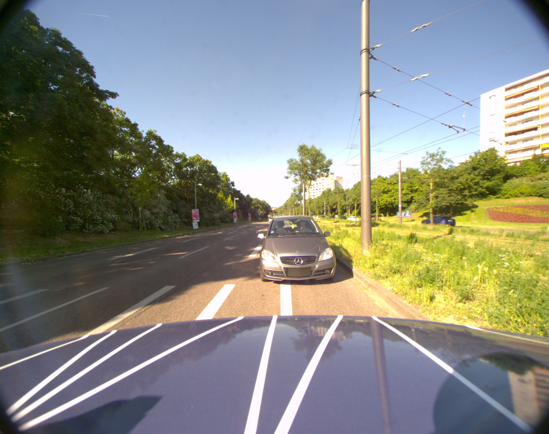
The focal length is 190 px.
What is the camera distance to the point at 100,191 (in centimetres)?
1943

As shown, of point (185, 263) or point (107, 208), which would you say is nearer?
point (185, 263)

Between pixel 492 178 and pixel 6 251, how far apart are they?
193 ft

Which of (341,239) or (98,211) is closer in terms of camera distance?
(341,239)

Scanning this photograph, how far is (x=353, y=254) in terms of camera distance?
20.9ft

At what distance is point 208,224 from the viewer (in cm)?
3298

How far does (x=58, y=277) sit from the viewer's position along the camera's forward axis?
611cm

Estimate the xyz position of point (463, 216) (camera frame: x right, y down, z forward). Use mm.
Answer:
(32353, -397, 33109)

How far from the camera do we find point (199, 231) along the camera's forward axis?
2407cm

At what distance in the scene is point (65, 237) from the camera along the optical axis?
494 inches

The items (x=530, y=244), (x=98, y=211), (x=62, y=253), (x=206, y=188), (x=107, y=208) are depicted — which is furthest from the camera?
(x=206, y=188)

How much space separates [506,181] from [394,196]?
18.0 meters

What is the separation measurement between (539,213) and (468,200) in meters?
7.53

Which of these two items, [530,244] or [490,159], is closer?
[530,244]

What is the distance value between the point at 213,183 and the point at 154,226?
1169 cm

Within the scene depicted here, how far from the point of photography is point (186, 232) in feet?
73.5

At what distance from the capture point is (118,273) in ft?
20.9

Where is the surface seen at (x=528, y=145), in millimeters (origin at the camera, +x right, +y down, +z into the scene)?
(72719, -21057, 55508)

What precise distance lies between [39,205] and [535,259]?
23.7 meters

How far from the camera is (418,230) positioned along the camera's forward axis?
16.8m

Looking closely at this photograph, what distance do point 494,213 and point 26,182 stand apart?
177ft

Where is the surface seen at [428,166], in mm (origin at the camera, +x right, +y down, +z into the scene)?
(15089, -5233, 19071)

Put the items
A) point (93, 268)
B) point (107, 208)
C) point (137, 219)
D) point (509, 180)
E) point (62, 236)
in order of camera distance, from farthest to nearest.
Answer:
1. point (509, 180)
2. point (137, 219)
3. point (107, 208)
4. point (62, 236)
5. point (93, 268)
